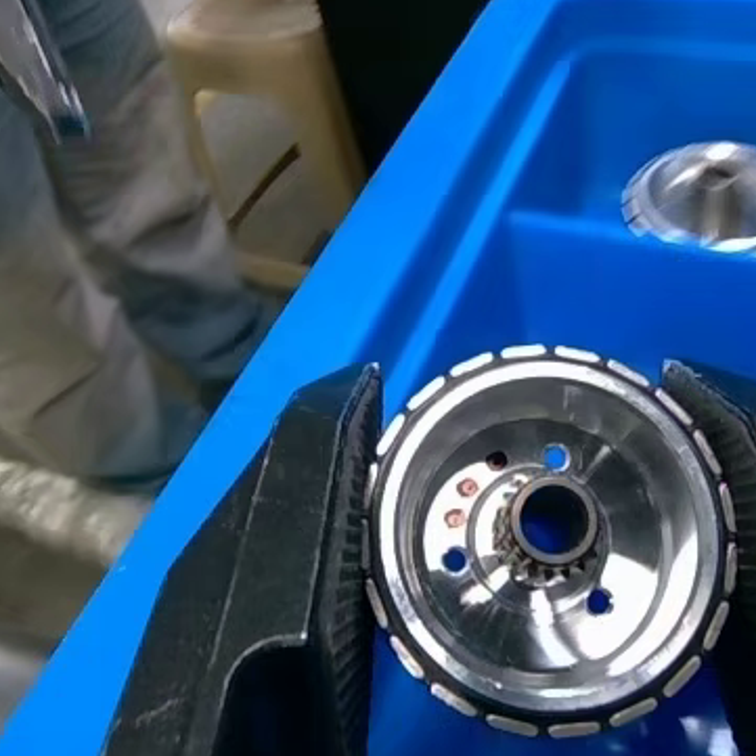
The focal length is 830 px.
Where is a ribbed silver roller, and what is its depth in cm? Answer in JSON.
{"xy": [549, 587], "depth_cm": 7.8}
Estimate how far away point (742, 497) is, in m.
0.077
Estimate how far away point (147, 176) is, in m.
0.773
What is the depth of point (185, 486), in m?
0.103
